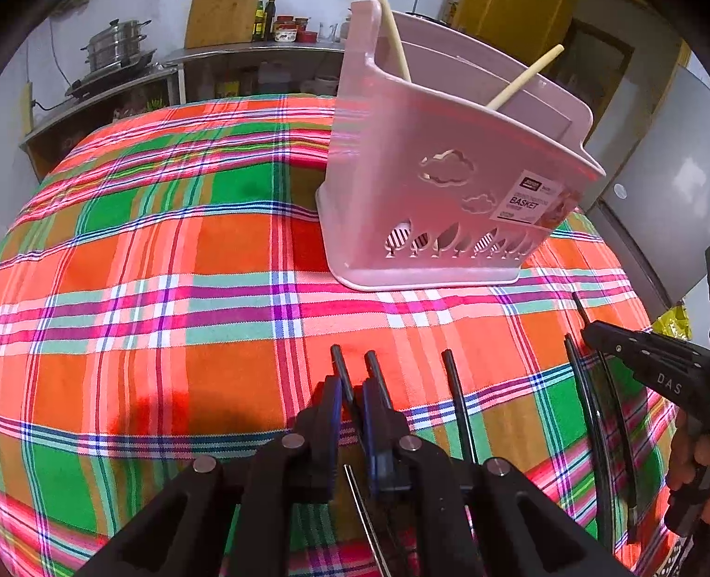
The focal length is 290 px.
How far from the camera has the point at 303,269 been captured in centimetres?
15.7

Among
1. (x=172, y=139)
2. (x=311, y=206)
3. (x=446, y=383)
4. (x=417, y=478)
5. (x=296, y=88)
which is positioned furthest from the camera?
(x=296, y=88)

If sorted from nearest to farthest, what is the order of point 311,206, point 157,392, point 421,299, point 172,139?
point 157,392
point 421,299
point 311,206
point 172,139

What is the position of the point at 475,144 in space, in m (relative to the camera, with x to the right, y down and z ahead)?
(0.045, -0.056, 0.092)

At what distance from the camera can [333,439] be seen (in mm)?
78

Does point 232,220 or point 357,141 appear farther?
point 232,220

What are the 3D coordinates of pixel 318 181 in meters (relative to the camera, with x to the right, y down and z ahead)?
(-0.027, -0.080, 0.201)

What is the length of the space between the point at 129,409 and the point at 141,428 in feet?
0.037

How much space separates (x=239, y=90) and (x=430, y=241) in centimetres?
143.6

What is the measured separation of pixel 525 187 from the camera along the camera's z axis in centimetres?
11.6

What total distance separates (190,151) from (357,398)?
9.38 inches

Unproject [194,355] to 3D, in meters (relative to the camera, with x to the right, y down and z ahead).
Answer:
(-0.074, 0.030, 0.114)

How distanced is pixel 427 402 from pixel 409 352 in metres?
0.027

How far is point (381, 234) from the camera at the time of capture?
0.134 m

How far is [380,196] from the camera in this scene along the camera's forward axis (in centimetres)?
11.4

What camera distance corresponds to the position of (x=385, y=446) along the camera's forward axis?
76mm

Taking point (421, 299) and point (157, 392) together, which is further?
point (421, 299)

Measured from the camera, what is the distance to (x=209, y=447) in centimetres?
9.5

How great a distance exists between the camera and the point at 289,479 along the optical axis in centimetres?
6.4

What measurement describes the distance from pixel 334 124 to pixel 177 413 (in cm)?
17.1

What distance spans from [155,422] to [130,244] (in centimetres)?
11.3

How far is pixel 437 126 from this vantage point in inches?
3.32

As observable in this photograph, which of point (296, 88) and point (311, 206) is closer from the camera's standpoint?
point (311, 206)
